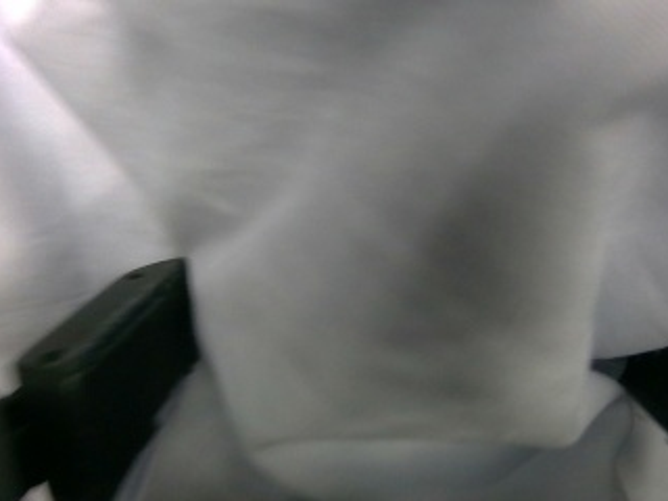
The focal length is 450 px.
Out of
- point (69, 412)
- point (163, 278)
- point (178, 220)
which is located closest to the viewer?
point (69, 412)

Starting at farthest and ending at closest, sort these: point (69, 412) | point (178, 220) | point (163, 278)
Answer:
point (178, 220) > point (163, 278) > point (69, 412)

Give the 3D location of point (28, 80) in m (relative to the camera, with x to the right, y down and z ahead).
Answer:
(-0.083, -0.047, 0.127)

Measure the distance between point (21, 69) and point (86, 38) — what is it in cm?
2.2

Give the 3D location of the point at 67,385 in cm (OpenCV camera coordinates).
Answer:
(-3.5, 1.8, 6.1)

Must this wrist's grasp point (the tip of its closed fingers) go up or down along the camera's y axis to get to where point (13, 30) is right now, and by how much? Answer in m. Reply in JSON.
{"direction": "up", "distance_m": 0.068}

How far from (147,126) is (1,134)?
0.04 metres

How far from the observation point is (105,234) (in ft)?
0.39

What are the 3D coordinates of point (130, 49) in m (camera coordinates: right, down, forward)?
(-0.052, -0.052, 0.118)

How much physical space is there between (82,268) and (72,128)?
3.9 cm

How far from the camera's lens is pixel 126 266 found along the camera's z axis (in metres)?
0.12

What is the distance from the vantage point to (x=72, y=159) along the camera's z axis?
0.12 m

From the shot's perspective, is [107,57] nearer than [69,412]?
No

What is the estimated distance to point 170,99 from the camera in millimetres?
114

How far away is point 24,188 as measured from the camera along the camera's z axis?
0.12 meters

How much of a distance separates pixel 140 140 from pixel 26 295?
0.162 ft

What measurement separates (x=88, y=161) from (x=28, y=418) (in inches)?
3.14

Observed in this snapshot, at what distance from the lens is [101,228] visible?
0.12 metres

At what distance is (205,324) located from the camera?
0.326ft

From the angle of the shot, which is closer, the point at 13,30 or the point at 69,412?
the point at 69,412

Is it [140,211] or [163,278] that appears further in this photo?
[140,211]

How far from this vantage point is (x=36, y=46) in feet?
0.41

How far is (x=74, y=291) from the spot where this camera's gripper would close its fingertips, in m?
0.08

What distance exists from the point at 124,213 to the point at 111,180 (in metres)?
0.01

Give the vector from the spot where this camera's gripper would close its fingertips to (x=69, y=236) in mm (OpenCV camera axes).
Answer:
(-83, -11, 7)

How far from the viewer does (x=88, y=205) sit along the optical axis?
0.12 m
